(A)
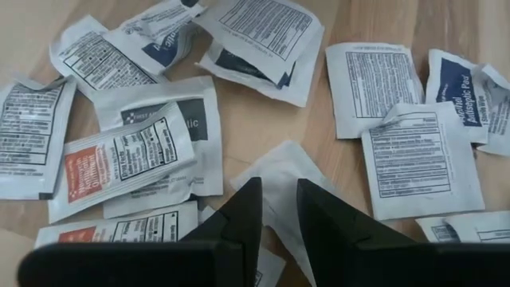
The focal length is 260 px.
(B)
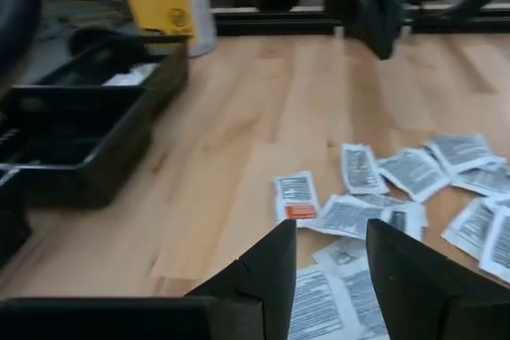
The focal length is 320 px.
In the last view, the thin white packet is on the right.
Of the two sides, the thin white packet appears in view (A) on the left.
